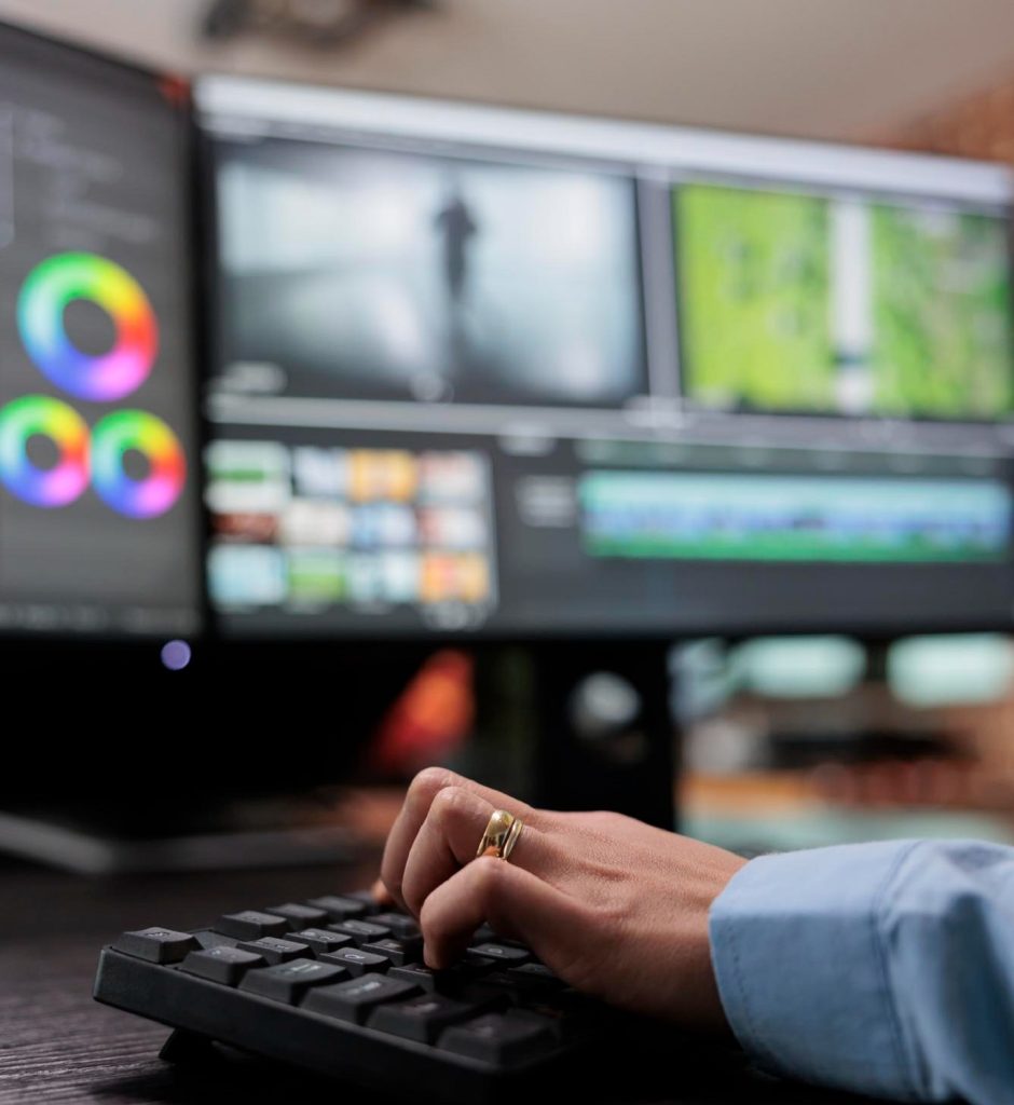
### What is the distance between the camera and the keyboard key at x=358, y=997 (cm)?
31.3 cm.

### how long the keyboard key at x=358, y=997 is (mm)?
20 mm.

